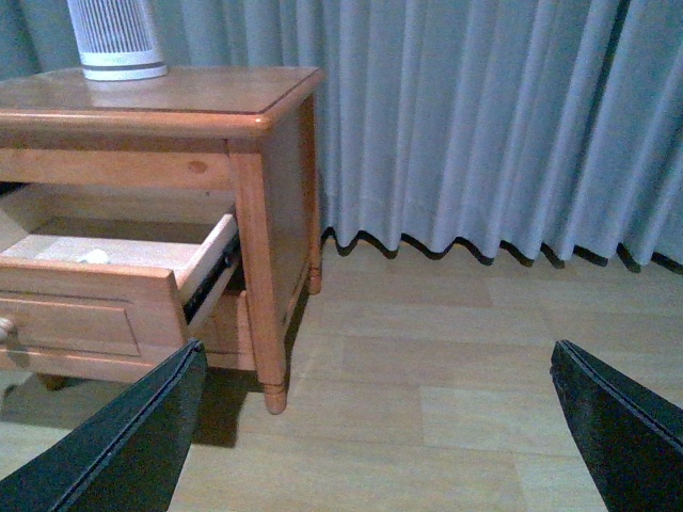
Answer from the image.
Prompt: Sweeping left in the camera image, does the gripper travel away from or toward the round knob seen at (8, 328)?
Response: toward

Prompt: Of the right or left border of the picture, which does the round knob seen at (8, 328) sit away from?
Response: right

